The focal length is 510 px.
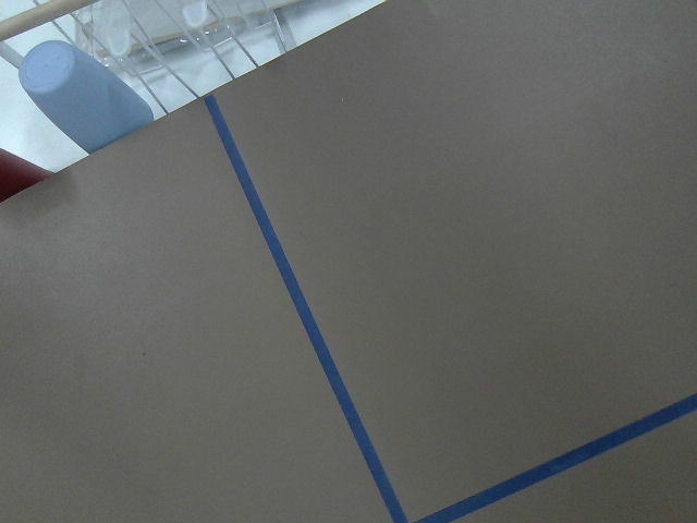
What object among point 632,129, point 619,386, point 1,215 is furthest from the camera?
point 1,215

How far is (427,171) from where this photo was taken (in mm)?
417

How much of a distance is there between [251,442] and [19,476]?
20.8cm

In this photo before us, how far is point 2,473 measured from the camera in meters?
0.432

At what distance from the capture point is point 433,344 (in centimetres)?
39.6

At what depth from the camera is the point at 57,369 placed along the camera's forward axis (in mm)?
440

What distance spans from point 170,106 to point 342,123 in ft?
0.700

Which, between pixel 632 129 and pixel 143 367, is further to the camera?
pixel 143 367

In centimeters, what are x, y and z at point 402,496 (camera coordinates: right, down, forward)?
(4.0, 17.5, 38.3)

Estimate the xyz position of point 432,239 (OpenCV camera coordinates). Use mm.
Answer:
(68, -20, 408)

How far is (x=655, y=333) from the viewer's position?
373mm

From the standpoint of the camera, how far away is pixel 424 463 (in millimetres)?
384

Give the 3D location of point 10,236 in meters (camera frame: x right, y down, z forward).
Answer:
(-0.313, -0.025, 0.466)

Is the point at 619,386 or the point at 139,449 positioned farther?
the point at 139,449

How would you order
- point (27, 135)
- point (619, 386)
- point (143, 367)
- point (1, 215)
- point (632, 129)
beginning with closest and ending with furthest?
point (619, 386), point (632, 129), point (143, 367), point (1, 215), point (27, 135)

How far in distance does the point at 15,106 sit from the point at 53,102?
169 millimetres

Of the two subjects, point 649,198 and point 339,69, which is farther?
point 339,69

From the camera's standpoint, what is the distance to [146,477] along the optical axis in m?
0.413

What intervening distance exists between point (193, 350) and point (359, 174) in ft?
0.665

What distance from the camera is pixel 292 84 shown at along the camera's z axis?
0.448 m

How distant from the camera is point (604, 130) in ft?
1.314

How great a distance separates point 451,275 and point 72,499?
364mm

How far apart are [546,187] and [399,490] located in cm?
26.1
